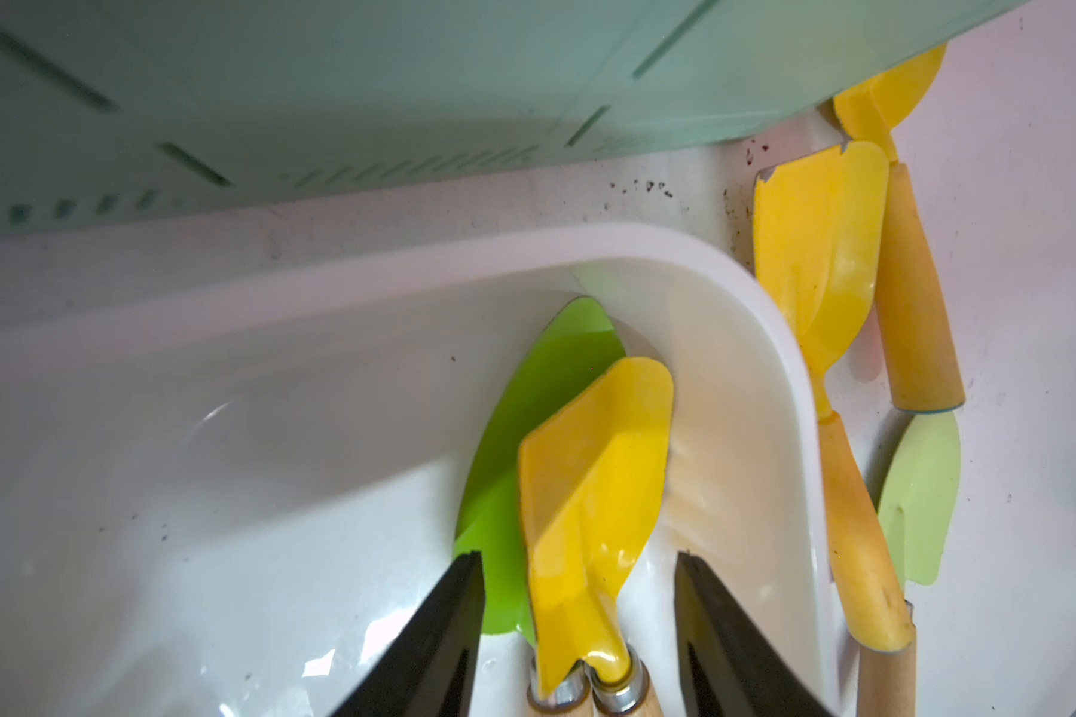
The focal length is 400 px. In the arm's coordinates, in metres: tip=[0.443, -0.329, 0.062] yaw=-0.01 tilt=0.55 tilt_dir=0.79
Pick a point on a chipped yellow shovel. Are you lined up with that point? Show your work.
Chipped yellow shovel: at (592, 459)
Where the gripper would land: (553, 545)
Gap right in the picture ≈ 0.012 m
Gap up in the picture ≈ 0.021 m
Picture right, in the arm's axes = (cos(yaw), sin(yaw)) = (cos(-0.01), sin(-0.01)) = (1.000, -0.010)
Picture up, in the arm's axes = (-sin(yaw), cos(yaw)) = (0.010, 1.000)
Move = gap right · picture right + gap up · picture up = 0.012 · (1.000, -0.010) + 0.021 · (0.010, 1.000) = (0.012, 0.021) m
New position = tip + move = (0.443, -0.329) + (0.012, 0.021) = (0.455, -0.308) m
Length of the move = √(0.012² + 0.021²) = 0.024 m
Lined up (within 0.02 m)? 0.024 ≥ 0.02, so no
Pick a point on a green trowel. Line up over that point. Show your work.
Green trowel: at (575, 349)
Where the gripper would land: (553, 545)
Gap right in the picture ≈ 0.010 m
Gap up in the picture ≈ 0.050 m
Picture right, in the arm's axes = (cos(yaw), sin(yaw)) = (cos(-0.01), sin(-0.01)) = (1.000, -0.010)
Picture up, in the arm's axes = (-sin(yaw), cos(yaw)) = (0.010, 1.000)
Move = gap right · picture right + gap up · picture up = 0.010 · (1.000, -0.010) + 0.050 · (0.010, 1.000) = (0.011, 0.050) m
New position = tip + move = (0.443, -0.329) + (0.011, 0.050) = (0.454, -0.279) m
Length of the move = √(0.011² + 0.050²) = 0.051 m
Lined up before moving (within 0.02 m)? 0.051 ≥ 0.02, so no
